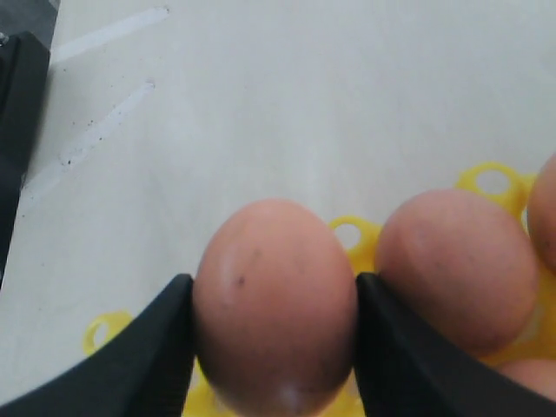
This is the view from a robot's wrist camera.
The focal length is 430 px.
What's the straight distance from the seated egg at pixel x=460, y=270 over to point x=163, y=56 in m? -> 0.263
How far from the camera would you say the seated egg at pixel x=460, y=270 is in m? -> 0.107
Please report the distance between the lens and point x=163, y=56. (in m) -> 0.307
